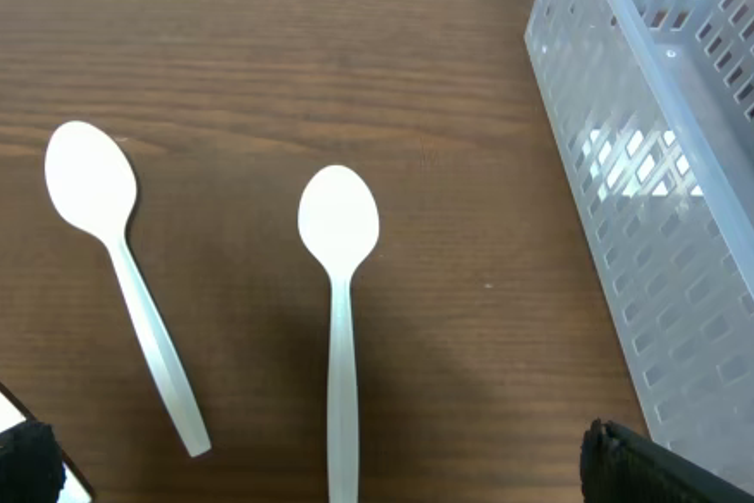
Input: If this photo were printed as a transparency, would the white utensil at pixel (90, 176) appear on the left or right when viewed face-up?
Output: left
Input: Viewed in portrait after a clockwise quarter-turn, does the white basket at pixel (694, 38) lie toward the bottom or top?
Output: bottom
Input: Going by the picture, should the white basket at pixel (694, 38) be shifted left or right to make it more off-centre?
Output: right
